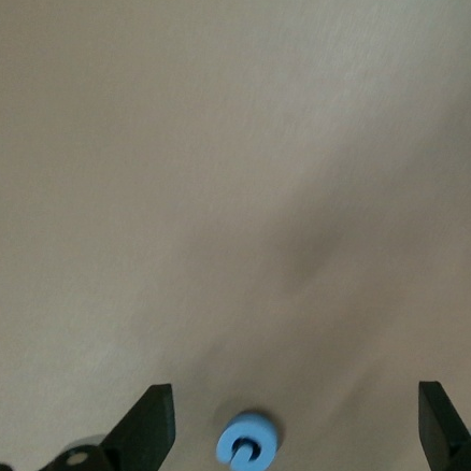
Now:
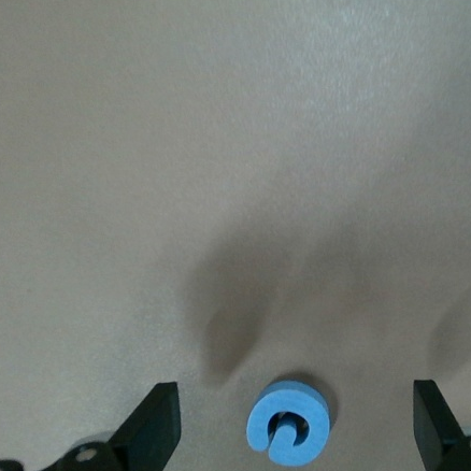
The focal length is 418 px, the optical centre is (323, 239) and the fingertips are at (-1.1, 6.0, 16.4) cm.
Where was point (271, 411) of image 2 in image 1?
[235, 436]
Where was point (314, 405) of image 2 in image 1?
[266, 434]
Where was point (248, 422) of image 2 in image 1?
[219, 442]
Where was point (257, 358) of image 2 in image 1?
[230, 395]
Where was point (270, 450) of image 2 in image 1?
[231, 462]
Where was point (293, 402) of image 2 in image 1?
[251, 431]
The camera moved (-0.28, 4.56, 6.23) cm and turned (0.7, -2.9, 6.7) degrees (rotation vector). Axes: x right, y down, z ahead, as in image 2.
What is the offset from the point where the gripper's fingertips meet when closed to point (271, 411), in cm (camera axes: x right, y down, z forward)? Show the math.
Same point in image 1: (235, 436)
Lens distortion: small
With the camera's turn undone = (235, 436) rotated by (-0.7, 2.9, -6.7) degrees = (280, 448)
Parallax in y = 448 - 411 = 37 px
Pixels from centre = 448 - 239 = 209 px
Depth = (focal length * move down - pixels from centre * move ahead) / parallax = (418 * 4.56 - 209 * 6.23) / 37 = (1906.08 - 1302.07) / 37 = 604.01 / 37 = 16.3 cm
Right of the camera = (x - centre x) * depth / focal length = (271 - 323) * 16.3 / 418 = -2.0 cm
Down from the camera = (y - centre y) * depth / focal length = (411 - 239) * 16.3 / 418 = 6.7 cm
Offset = (right, down, depth) - fingertips = (-2.0, 6.7, 16.3) - (-1.1, 6.0, 16.4) = (-0.9, 0.7, -0.1) cm
Between the fingers? yes
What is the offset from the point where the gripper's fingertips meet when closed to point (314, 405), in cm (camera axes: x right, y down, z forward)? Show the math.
Same point in image 1: (266, 434)
Lens distortion: small
With the camera's turn undone = (266, 434) rotated by (-0.7, 2.9, -6.7) degrees = (311, 444)
Parallax in y = 444 - 405 = 39 px
Pixels from centre = 444 - 239 = 205 px
Depth = (focal length * move down - pixels from centre * move ahead) / parallax = (418 * 4.56 - 205 * 6.23) / 39 = (1906.08 - 1277.15) / 39 = 628.93 / 39 = 16.1 cm
Right of the camera = (x - centre x) * depth / focal length = (314 - 323) * 16.1 / 418 = -0.3 cm
Down from the camera = (y - centre y) * depth / focal length = (405 - 239) * 16.1 / 418 = 6.4 cm
Offset = (right, down, depth) - fingertips = (-0.3, 6.4, 16.1) - (-1.1, 6.0, 16.4) = (0.8, 0.4, -0.3) cm
Between the fingers? yes
